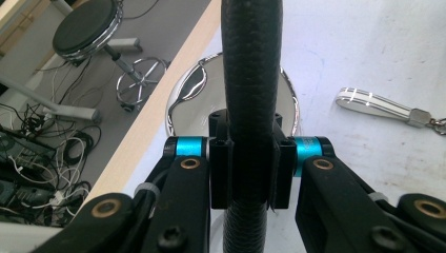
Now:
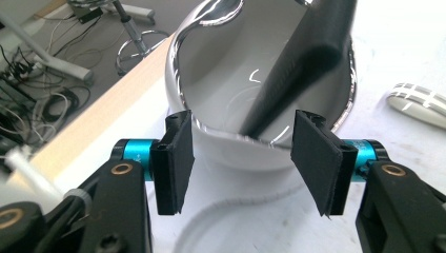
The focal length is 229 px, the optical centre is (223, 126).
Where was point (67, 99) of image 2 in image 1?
[82, 140]
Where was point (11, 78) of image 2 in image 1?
[27, 133]
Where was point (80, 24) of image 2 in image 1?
[75, 68]
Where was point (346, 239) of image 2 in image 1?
hidden
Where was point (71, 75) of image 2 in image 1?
[79, 118]
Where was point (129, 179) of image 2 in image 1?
on the gripper
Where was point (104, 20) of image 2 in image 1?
[95, 58]
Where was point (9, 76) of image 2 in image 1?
[26, 132]
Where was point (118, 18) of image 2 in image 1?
[108, 56]
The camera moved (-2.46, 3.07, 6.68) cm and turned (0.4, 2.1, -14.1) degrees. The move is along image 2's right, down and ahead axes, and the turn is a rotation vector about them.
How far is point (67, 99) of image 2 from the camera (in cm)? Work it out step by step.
Same point in image 1: (82, 140)
Lens distortion: small
Corrected for the turn = (82, 140) rotated by (-0.4, -2.1, 14.1) degrees = (71, 105)
Shift in y = 105 − 99 = 6 px, too small to triangulate
Depth ≈ 123.8 cm
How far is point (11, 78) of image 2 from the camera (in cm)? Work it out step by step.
Same point in image 1: (27, 133)
Lens distortion: small
Corrected for the turn = (27, 133) rotated by (-0.4, -2.1, 14.1) degrees = (16, 84)
Shift in y = 84 − 78 = 6 px, too small to triangulate
Depth ≈ 138.3 cm
